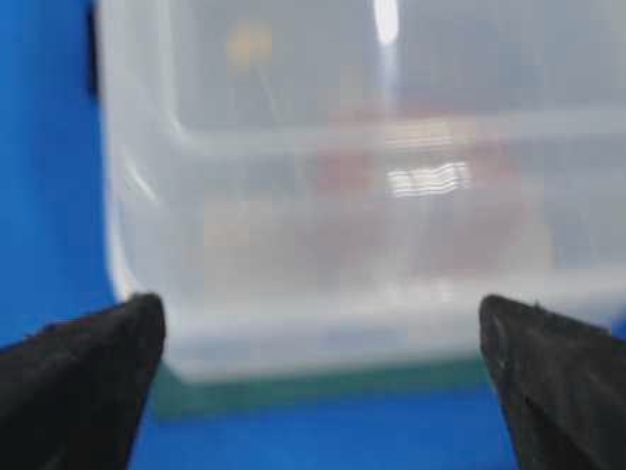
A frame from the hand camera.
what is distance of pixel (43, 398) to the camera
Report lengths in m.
0.108 metres
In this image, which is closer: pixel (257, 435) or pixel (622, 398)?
Pixel (622, 398)
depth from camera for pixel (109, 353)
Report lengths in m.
0.130 metres
